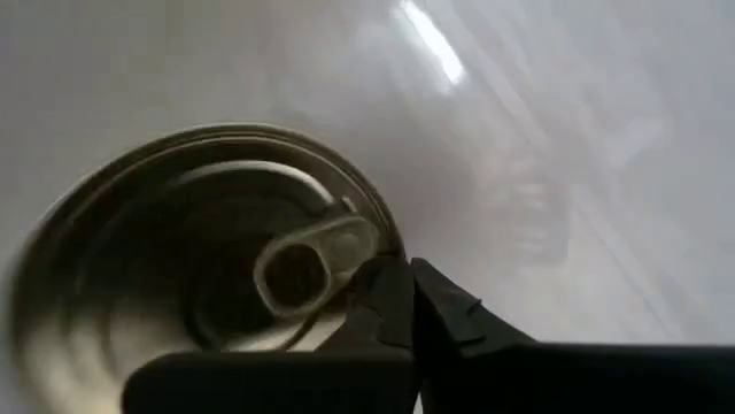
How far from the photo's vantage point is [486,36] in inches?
4.65

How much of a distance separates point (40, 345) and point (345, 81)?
123mm

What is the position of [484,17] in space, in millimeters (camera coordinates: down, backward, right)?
(-61, -117, 35)

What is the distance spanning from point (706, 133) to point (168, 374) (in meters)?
0.16

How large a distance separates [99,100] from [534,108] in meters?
0.15

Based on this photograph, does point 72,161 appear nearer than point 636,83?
No

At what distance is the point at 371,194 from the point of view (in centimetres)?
12.7

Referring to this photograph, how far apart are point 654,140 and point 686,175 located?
0.054 ft

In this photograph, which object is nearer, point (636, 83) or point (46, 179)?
point (636, 83)

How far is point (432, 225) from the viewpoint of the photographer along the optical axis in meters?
0.13

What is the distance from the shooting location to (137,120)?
0.436 feet

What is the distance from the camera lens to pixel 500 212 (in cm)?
13.0

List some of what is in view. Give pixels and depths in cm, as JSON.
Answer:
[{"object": "gold pull-tab can", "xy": [207, 276], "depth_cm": 11.6}]

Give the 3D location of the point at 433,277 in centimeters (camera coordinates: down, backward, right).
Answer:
(1.7, -8.9, 1.4)

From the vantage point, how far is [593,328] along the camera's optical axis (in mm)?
137

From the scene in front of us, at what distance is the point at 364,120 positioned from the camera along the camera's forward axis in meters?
0.13

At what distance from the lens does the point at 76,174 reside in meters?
0.14
